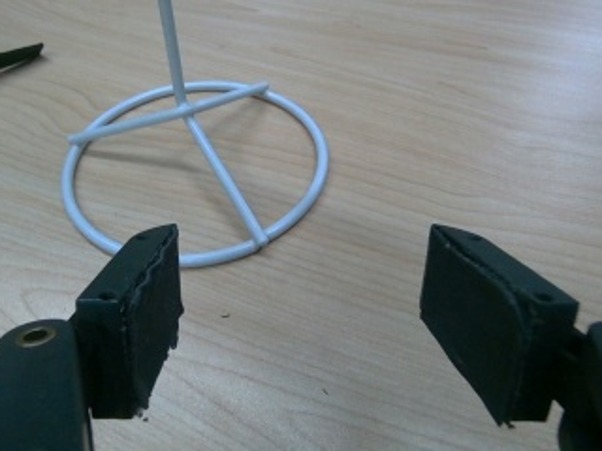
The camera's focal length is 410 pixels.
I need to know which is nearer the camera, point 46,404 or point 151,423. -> Closer: point 46,404
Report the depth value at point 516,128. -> Estimated at 23.9 centimetres.
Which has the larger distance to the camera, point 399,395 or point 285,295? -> The farther one is point 285,295.
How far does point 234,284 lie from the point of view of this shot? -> About 16.7 centimetres.
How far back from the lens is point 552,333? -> That's 7.0 centimetres.
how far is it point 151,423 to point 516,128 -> About 23.4 centimetres apart.
